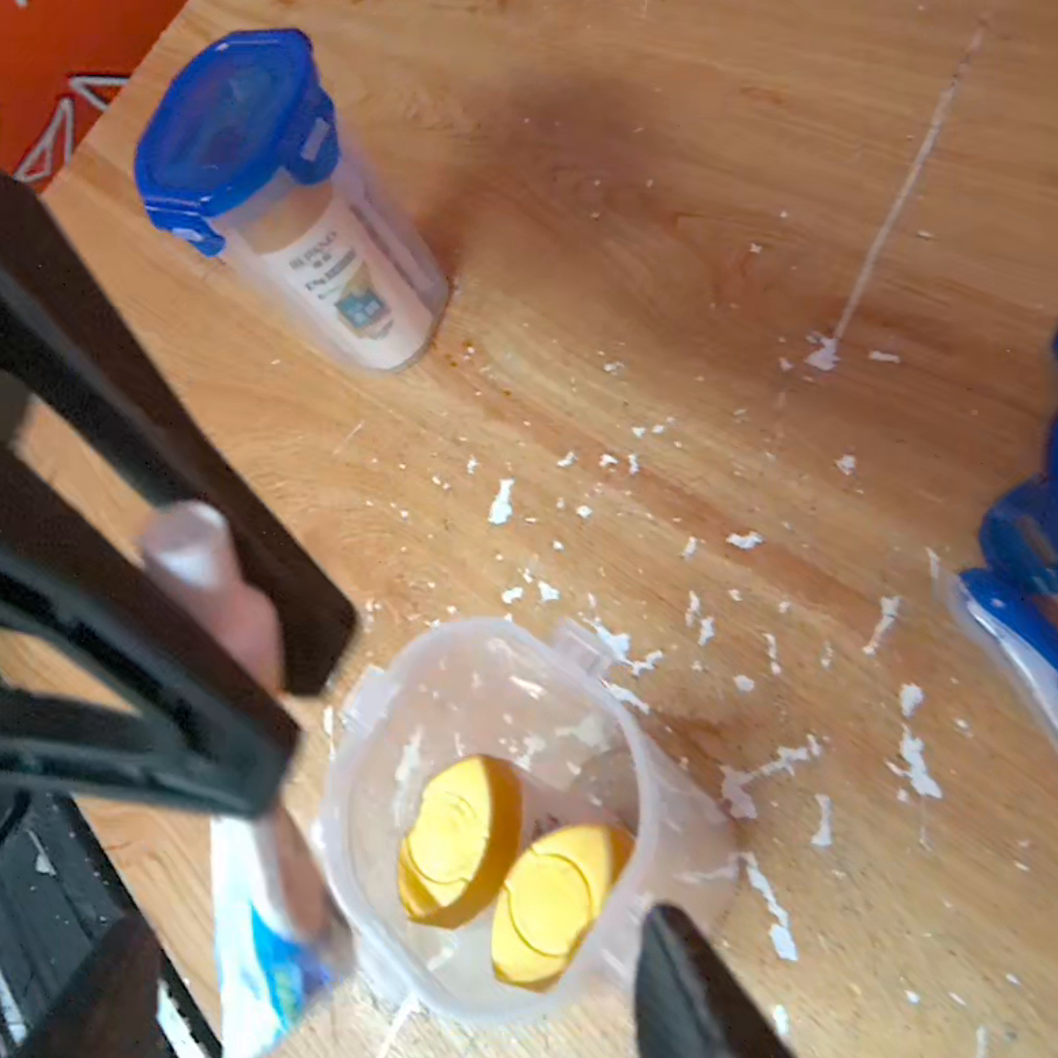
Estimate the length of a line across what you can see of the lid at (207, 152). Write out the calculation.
Real size ≈ 8.2 cm
Edge pixels: (141, 198), (318, 78)
Size in the image = √((318 - 141)² + (198 - 78)²) = 214 px
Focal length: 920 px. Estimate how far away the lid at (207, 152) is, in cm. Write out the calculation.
Depth = focal length · real size / size in the image = 920 · 8.2 / 214 = 35.3 cm
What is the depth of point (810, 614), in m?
0.32
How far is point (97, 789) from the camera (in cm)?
12.5
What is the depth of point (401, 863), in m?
0.27
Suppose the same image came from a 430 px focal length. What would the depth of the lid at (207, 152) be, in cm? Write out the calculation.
Depth = focal length · real size / size in the image = 430 · 8.2 / 214 = 16.5 cm
